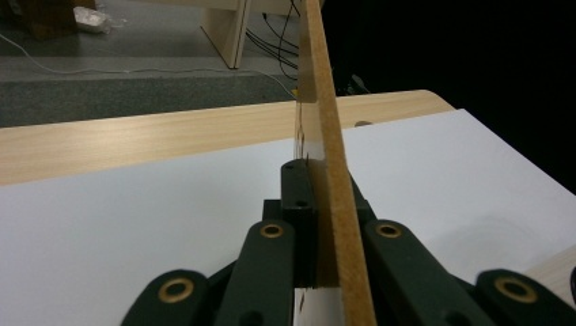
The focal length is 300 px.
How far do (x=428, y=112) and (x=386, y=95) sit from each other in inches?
3.10

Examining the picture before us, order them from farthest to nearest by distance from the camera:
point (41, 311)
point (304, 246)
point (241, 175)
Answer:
point (241, 175) → point (41, 311) → point (304, 246)

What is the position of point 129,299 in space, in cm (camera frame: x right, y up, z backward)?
(-9.5, -8.3, -17.7)

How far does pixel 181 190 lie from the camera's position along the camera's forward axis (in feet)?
0.789

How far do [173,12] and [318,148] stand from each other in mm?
2293

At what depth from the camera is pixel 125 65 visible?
1440 mm

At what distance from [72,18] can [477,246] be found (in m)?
1.902

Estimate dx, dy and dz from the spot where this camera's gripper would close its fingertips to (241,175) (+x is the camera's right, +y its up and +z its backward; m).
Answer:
(-0.051, -0.004, -0.155)

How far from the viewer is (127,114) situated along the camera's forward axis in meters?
1.206

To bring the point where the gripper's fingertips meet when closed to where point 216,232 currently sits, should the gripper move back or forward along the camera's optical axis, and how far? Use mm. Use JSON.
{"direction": "forward", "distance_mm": 109}

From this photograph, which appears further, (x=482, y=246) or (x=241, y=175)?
(x=482, y=246)

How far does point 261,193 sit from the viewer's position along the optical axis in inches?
10.25

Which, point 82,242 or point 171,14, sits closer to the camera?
point 82,242

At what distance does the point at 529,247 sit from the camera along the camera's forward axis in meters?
0.309

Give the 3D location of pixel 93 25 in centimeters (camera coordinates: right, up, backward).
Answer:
(-101.9, 72.6, -153.3)

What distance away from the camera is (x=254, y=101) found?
1.529 metres

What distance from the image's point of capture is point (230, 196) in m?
0.250

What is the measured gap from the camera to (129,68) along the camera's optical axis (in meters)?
1.431

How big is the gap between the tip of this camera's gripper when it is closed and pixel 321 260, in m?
0.044

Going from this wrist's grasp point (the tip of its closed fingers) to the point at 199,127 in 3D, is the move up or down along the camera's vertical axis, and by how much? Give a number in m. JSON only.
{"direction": "up", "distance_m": 0.048}

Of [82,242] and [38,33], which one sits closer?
[82,242]

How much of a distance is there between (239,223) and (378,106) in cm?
33.7

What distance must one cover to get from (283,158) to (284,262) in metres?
0.241

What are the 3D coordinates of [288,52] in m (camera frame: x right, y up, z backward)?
(0.010, 0.760, -2.015)

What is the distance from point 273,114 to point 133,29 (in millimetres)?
1734

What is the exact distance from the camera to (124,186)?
229mm

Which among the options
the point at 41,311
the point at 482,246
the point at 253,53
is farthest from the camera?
the point at 253,53
